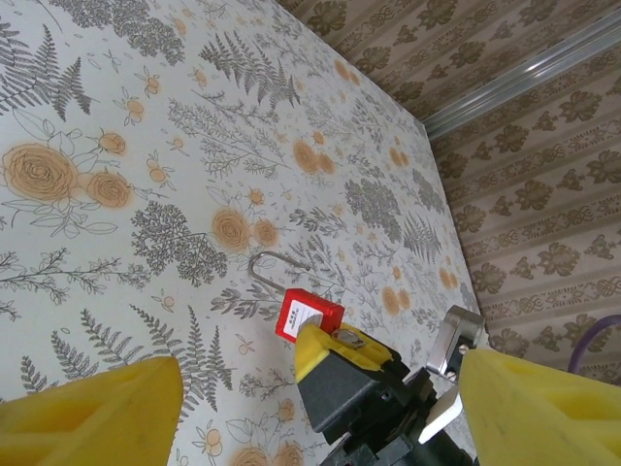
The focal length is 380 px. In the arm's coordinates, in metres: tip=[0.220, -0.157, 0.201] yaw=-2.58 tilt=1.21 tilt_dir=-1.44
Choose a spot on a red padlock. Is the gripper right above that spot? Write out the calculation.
Red padlock: at (312, 316)
Going straight down, the gripper lands at: (59, 427)
Offset right in the image ~ 0.126 m
Offset up in the image ~ 0.079 m
Image right, in the arm's axes = (cos(yaw), sin(yaw)) = (cos(-2.58), sin(-2.58)) = (-0.846, -0.533)
Image up, in the arm's axes = (-sin(yaw), cos(yaw)) = (0.533, -0.846)
Move = offset right * image right + offset up * image up = 0.126 * (-0.846, -0.533) + 0.079 * (0.533, -0.846) = (-0.064, -0.134) m
New position = tip + move = (0.220, -0.157) + (-0.064, -0.134) = (0.156, -0.291) m
Distance to move = sqrt((-0.064)**2 + (-0.134)**2) = 0.148 m
Lined up (within 0.02 m)? 0.148 >= 0.02, so no
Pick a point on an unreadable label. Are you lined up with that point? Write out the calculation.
Unreadable label: at (292, 316)
Going straight down, the gripper lands at: (59, 427)
Offset right in the image ~ 0.122 m
Offset up in the image ~ 0.083 m
Image right, in the arm's axes = (cos(yaw), sin(yaw)) = (cos(-2.58), sin(-2.58)) = (-0.846, -0.533)
Image up, in the arm's axes = (-sin(yaw), cos(yaw)) = (0.533, -0.846)
Move = offset right * image right + offset up * image up = 0.122 * (-0.846, -0.533) + 0.083 * (0.533, -0.846) = (-0.059, -0.135) m
New position = tip + move = (0.220, -0.157) + (-0.059, -0.135) = (0.161, -0.292) m
Distance to move = sqrt((-0.059)**2 + (-0.135)**2) = 0.147 m
Lined up (within 0.02 m)? 0.147 >= 0.02, so no
